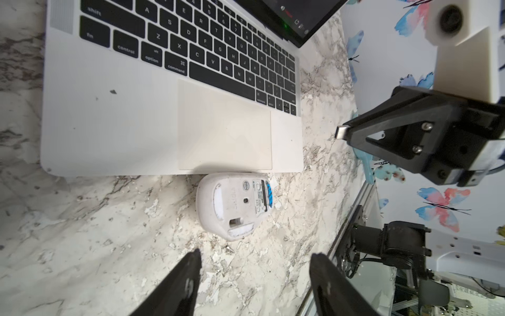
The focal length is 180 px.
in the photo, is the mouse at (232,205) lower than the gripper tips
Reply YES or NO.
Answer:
NO
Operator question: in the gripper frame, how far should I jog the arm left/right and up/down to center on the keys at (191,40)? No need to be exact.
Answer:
Left: 7 cm and up: 11 cm
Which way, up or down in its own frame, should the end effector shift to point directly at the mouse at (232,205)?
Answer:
Down
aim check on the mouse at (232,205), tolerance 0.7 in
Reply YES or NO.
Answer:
NO
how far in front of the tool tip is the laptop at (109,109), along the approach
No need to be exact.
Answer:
Roughly 8 cm
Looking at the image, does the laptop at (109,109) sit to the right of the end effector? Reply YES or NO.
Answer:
NO
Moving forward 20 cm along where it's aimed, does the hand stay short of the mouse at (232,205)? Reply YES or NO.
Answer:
NO
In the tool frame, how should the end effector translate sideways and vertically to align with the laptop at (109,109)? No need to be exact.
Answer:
Left: 12 cm and up: 6 cm
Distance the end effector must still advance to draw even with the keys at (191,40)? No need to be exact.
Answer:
Roughly 16 cm
